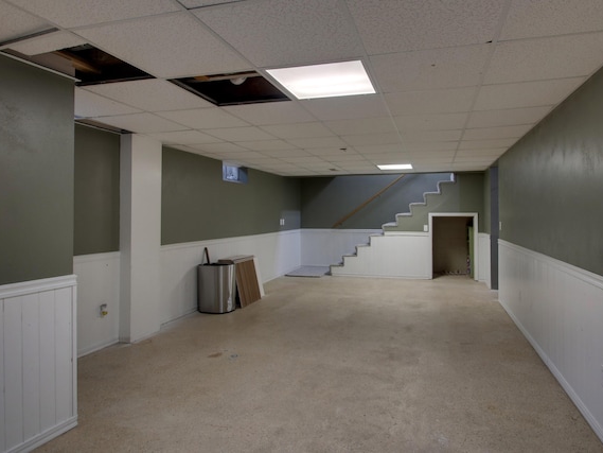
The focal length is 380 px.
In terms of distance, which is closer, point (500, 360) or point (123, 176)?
point (500, 360)

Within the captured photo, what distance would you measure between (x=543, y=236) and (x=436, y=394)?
1.81m

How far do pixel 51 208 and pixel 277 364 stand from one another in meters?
2.27

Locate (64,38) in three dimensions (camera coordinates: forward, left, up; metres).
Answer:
(2.04, 1.24, 0.98)

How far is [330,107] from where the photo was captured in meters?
3.18

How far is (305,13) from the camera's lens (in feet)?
5.65

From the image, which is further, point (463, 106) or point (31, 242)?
point (463, 106)

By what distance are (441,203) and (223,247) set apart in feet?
15.7

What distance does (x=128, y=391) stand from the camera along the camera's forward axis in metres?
3.12

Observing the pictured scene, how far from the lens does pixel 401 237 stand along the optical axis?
27.8 feet

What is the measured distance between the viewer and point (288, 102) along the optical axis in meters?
3.05

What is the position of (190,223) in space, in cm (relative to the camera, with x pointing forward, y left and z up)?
(552, 158, 5)

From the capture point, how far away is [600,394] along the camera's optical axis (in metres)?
2.34

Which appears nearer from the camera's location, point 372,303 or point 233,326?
point 233,326

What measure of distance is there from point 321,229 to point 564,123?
7151 mm

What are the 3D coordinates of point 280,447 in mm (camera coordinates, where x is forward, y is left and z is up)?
(2323, 126, -1330)

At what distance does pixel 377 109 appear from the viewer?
10.6 ft

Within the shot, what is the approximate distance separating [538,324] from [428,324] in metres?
1.39

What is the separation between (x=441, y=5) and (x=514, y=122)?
2469mm

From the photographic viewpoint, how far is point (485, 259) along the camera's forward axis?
7516 millimetres

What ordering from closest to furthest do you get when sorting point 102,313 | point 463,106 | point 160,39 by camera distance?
point 160,39, point 463,106, point 102,313

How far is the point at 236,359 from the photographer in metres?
3.79

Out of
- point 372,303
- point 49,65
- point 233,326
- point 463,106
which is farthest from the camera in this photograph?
point 372,303
